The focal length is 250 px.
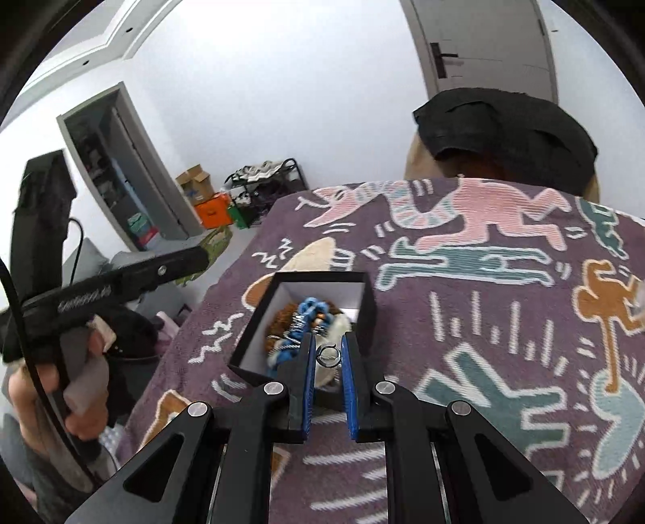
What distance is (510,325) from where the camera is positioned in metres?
0.193

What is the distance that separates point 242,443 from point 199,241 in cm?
270.5

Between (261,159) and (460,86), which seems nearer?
(460,86)

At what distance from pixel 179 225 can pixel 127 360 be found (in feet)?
6.992

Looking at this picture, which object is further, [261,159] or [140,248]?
[140,248]

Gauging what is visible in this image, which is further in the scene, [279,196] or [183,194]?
[183,194]

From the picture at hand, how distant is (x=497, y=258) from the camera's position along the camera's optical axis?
0.252 meters

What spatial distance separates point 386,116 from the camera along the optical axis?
50.37 inches

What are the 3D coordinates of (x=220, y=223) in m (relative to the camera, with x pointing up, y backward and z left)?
(0.561, -2.374, 1.097)

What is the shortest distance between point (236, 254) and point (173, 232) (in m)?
1.378

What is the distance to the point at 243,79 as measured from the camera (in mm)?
1295

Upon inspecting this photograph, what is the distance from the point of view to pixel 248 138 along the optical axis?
5.531 ft

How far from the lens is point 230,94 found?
4.617ft

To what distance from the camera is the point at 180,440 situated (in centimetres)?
5.0

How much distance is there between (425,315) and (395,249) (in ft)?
0.365

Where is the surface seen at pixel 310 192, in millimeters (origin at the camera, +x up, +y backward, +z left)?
(165, -464, 32)

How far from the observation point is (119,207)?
241.6cm

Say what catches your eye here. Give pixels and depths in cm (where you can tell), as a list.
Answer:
- black box [258, 322]: 23.4 cm
- small ring [327, 355]
- patterned cloth [484, 322]: 20.7 cm
